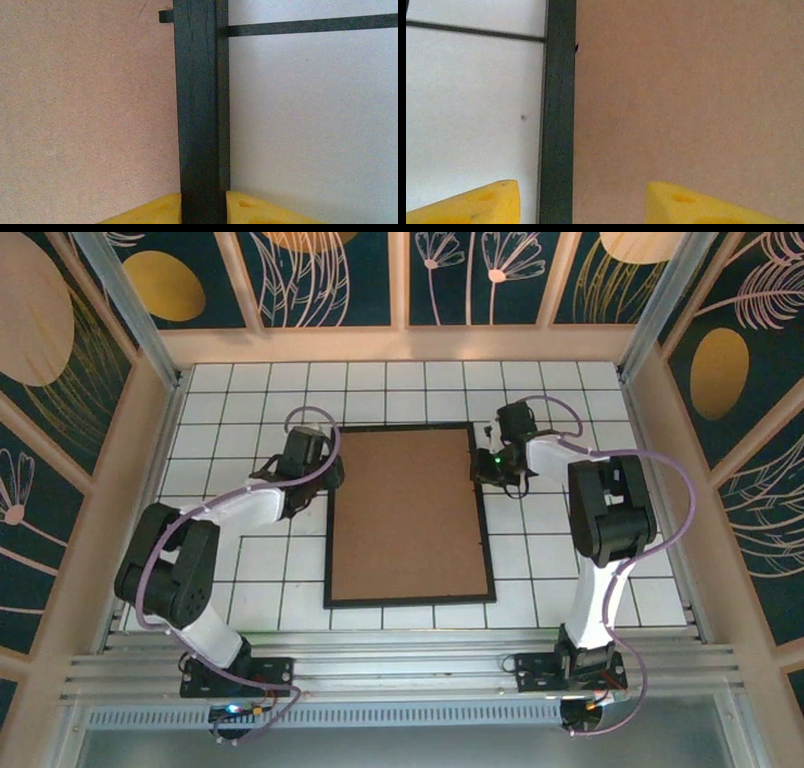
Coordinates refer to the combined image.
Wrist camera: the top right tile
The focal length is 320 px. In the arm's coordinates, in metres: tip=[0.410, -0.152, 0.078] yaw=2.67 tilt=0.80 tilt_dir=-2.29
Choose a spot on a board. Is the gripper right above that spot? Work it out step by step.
Board: pixel (701, 94)
Going straight down, the gripper lands at: (547, 190)
Gap right in the picture ≈ 0.091 m
Gap up in the picture ≈ 0.054 m
Picture right, in the arm's axes = (cos(yaw), sin(yaw)) = (cos(2.67), sin(2.67)) = (-0.891, 0.454)
Picture up, in the arm's axes = (-sin(yaw), cos(yaw)) = (-0.454, -0.891)
Move = gap right · picture right + gap up · picture up = 0.091 · (-0.891, 0.454) + 0.054 · (-0.454, -0.891) = (-0.106, -0.007) m
Goal = tip + move = (0.410, -0.152) + (-0.106, -0.007) = (0.304, -0.159) m
Length of the move = √((-0.106)² + (-0.007)²) = 0.106 m
Lined up (within 0.02 m)? 0.106 ≥ 0.02, so no
